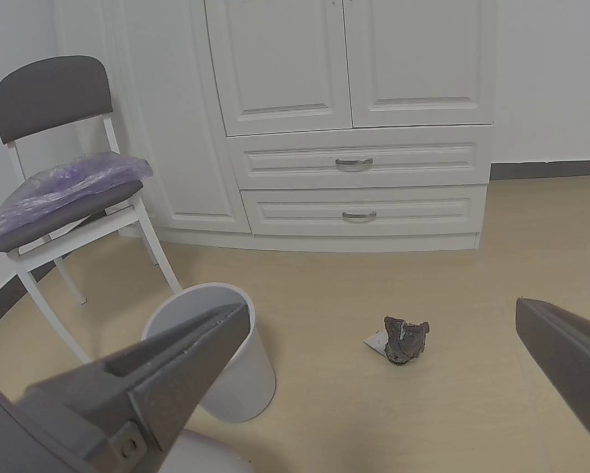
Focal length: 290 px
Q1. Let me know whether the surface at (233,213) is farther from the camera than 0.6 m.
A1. Yes.

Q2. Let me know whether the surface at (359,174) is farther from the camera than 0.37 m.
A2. Yes.

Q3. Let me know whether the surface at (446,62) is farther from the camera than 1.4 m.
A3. No.

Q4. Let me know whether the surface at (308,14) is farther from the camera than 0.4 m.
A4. Yes.

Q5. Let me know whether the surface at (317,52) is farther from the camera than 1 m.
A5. No.

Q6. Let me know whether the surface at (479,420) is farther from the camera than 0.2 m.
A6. Yes.

